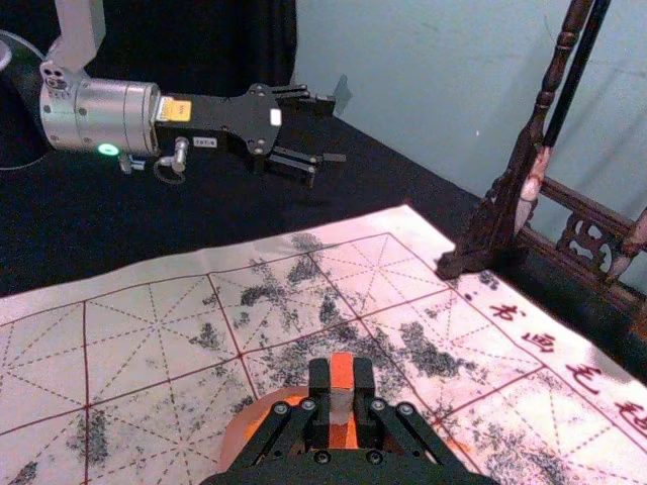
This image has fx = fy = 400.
How far is the spot at (x=162, y=361) from me, looking through this camera? -> 27.6 centimeters from the camera.
Could you estimate how far the spot at (x=372, y=104) is from the camera? -> The camera is 67.5 centimeters from the spot at (x=372, y=104).
What's the camera's distance to the spot at (x=118, y=54)? -> 80.6 centimeters.
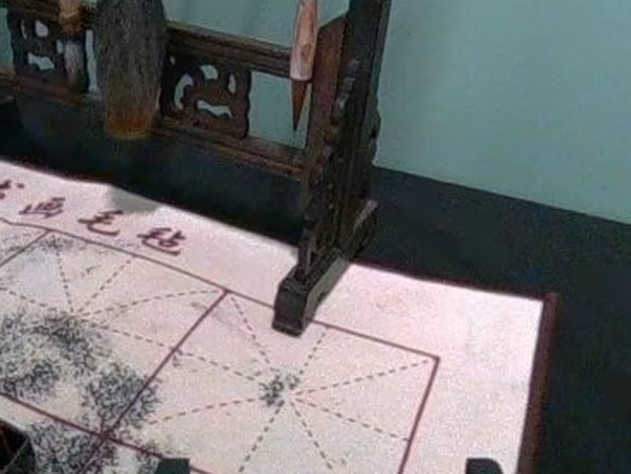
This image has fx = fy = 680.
How far is the spot at (x=488, y=221) from me, looking through this camera? -> 39.8 centimeters from the camera.
Could you estimate how far the spot at (x=74, y=6) is from the camera? -> The camera is 31.3 centimeters from the spot at (x=74, y=6).
What's the camera's distance to the spot at (x=457, y=461)? -> 24.5 centimeters.
